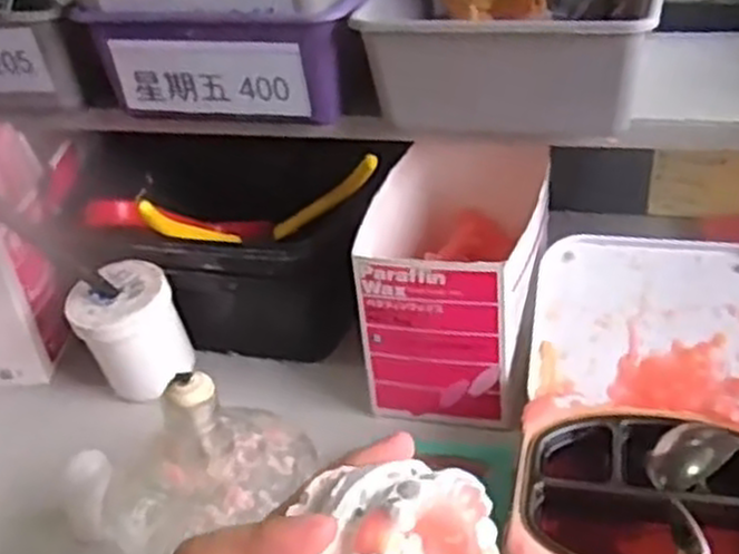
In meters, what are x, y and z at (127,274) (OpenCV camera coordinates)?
(-0.138, -0.001, 0.511)

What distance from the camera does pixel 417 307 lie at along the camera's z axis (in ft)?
1.470

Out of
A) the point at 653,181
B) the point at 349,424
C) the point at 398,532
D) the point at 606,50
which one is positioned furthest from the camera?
the point at 653,181

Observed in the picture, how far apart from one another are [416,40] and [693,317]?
0.680ft

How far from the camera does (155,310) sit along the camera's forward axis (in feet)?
1.647

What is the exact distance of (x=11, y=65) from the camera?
1.786 ft

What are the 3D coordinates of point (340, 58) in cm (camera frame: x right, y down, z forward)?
(-1.5, -11.8, 47.7)

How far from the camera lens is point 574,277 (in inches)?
18.65

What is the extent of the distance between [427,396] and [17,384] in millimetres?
257

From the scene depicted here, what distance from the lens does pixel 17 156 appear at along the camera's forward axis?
533mm

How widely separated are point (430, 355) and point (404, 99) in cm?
14.1

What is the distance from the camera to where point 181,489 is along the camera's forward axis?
1.199ft

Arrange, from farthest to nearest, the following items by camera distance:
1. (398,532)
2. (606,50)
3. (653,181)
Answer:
(653,181) > (606,50) > (398,532)

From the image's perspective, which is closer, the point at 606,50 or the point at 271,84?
the point at 606,50

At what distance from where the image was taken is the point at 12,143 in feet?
1.743

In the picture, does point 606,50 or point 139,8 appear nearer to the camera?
point 606,50

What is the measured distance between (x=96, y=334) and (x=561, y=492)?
0.268m

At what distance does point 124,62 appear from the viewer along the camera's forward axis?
1.690 ft

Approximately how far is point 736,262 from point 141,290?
1.078ft

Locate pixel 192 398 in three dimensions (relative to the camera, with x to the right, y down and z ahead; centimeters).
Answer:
(-7.2, 5.0, 35.9)

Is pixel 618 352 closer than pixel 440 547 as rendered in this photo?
No

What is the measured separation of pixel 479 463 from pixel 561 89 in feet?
0.652

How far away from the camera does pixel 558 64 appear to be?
45.2cm
